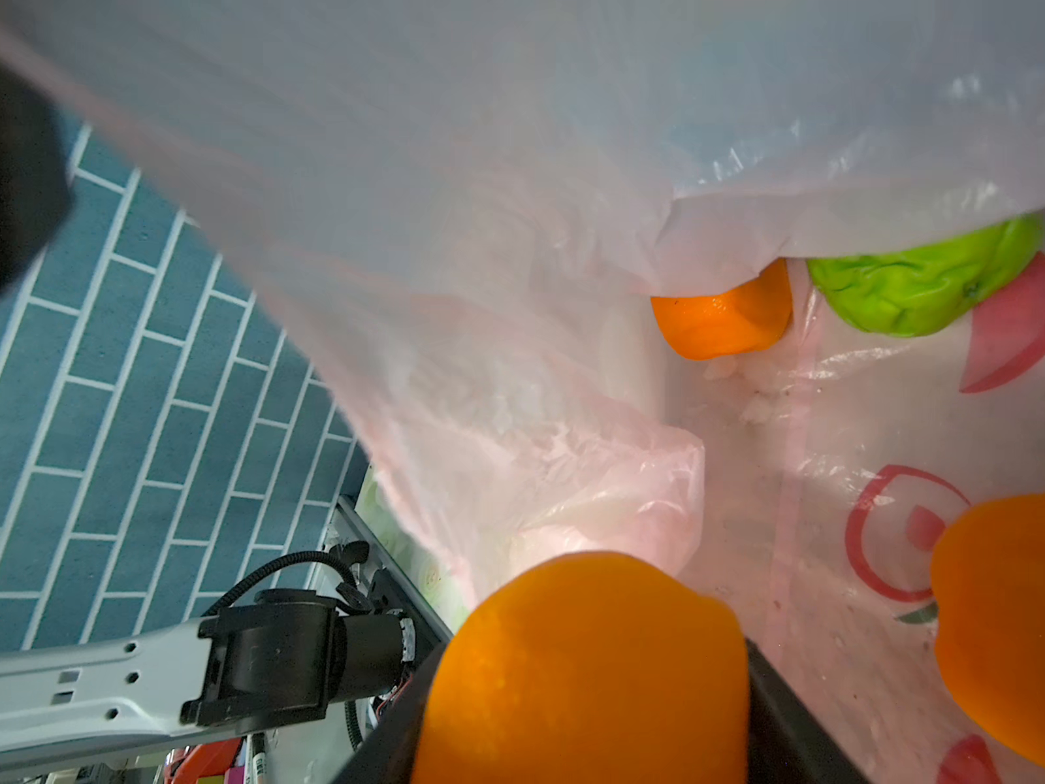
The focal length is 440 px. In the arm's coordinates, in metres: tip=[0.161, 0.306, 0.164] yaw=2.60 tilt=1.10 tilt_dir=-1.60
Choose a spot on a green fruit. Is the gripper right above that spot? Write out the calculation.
Green fruit: at (921, 291)
Where the gripper would land: (824, 639)
Gap right in the picture: about 0.072 m
Gap up in the picture: about 0.115 m
Picture right, in the arm's axes = (cos(yaw), sin(yaw)) = (cos(2.60), sin(2.60)) = (-0.857, 0.516)
Picture up, in the arm's axes = (-sin(yaw), cos(yaw)) = (-0.516, -0.857)
Move = gap right * picture right + gap up * picture up = 0.072 * (-0.857, 0.516) + 0.115 * (-0.516, -0.857) = (-0.121, -0.061) m
New position = tip + move = (0.161, 0.306) + (-0.121, -0.061) = (0.040, 0.245) m
Length of the move = sqrt((-0.121)^2 + (-0.061)^2) = 0.136 m
Lined up (within 0.02 m)? 0.136 >= 0.02, so no
